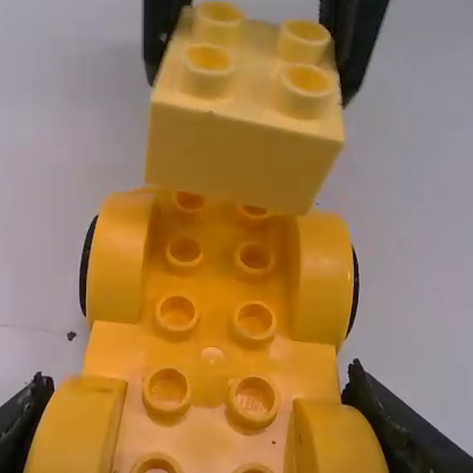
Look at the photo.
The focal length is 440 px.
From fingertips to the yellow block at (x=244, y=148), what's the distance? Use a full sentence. Distance from the claw tips to the yellow block is estimated at 5.5cm.
